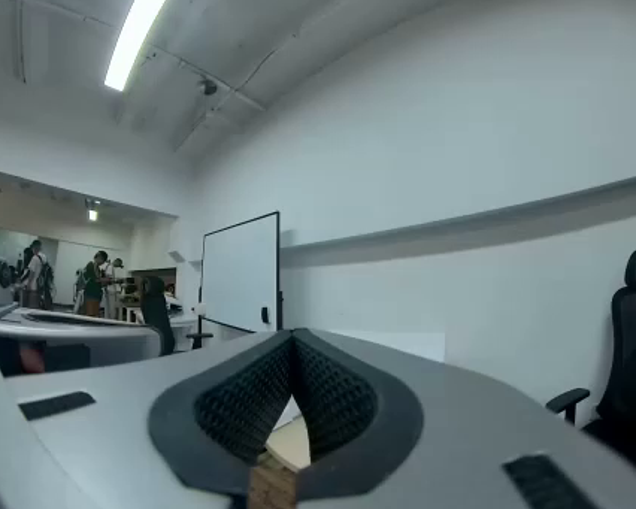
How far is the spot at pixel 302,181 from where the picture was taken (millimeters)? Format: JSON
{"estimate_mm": 1658}
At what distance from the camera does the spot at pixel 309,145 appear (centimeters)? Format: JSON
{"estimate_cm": 164.4}
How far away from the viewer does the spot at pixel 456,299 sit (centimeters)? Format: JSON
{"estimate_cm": 109.8}
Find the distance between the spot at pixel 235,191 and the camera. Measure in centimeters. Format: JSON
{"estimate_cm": 223.3}
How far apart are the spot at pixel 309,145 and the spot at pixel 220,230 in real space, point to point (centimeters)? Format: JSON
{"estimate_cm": 116.9}
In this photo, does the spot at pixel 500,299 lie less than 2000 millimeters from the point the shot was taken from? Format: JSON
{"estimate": true}
